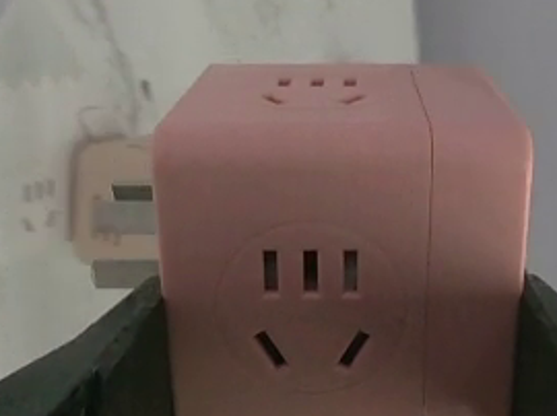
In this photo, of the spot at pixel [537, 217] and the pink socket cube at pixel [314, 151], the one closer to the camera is the pink socket cube at pixel [314, 151].
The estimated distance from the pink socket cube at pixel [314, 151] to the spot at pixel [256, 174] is 0.9 centimeters.
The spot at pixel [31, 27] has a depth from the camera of 34.4 centimeters.
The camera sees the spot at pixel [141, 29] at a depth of 47.0 centimeters.
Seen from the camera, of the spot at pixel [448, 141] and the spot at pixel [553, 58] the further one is the spot at pixel [553, 58].
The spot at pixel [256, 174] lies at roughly 12.2 centimeters from the camera.
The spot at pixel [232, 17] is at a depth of 54.2 centimeters.
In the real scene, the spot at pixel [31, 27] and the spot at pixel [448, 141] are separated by 26.6 centimeters, point to point.
